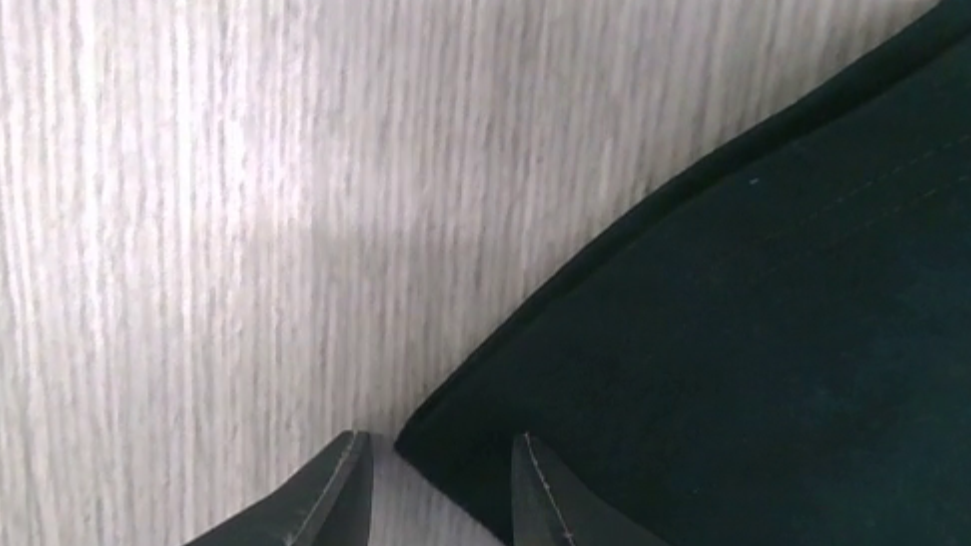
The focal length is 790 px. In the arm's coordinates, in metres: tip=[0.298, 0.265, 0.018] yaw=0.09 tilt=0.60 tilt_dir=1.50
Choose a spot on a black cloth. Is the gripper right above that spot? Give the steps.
Black cloth: pixel (814, 363)
Spot straight below the gripper: (435, 455)
Error right in the image ≈ 0.073 m
Error up in the image ≈ 0.018 m
Image right, in the arm's axes = (cos(yaw), sin(yaw)) = (cos(0.09), sin(0.09)) = (0.996, 0.090)
Image up, in the arm's axes = (-sin(yaw), cos(yaw)) = (-0.090, 0.996)
Move = error right × image right + error up × image up = 0.073 × (0.996, 0.090) + 0.018 × (-0.090, 0.996) = (0.071, 0.024) m
New position = tip + move = (0.298, 0.265) + (0.071, 0.024) = (0.369, 0.289) m
Length of the move = √(0.071² + 0.024²) = 0.075 m
Lined up (within 0.02 m)? 0.075 ≥ 0.02, so no
